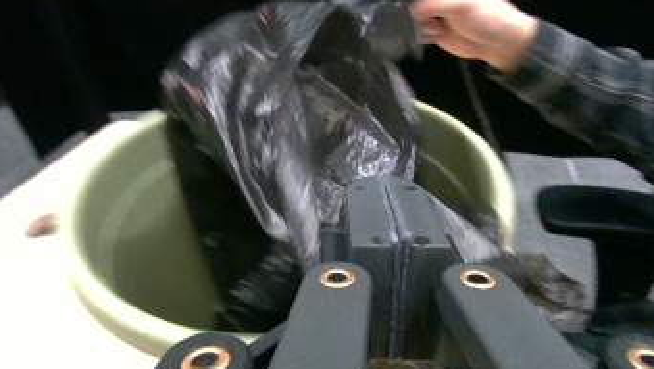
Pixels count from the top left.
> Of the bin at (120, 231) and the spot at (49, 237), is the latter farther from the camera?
yep
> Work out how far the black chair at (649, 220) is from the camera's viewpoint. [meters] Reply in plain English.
The black chair at (649, 220) appears at a camera distance of 0.478 meters.
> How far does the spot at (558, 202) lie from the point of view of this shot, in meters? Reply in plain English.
Along the camera's viewing axis, the spot at (558, 202) is 0.510 meters out.
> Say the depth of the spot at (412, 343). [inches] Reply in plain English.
Along the camera's viewing axis, the spot at (412, 343) is 3.3 inches out.
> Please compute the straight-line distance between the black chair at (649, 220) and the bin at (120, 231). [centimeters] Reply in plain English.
The distance separating the black chair at (649, 220) and the bin at (120, 231) is roughly 55.4 centimeters.
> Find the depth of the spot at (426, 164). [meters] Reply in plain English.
The spot at (426, 164) is at a depth of 0.274 meters.
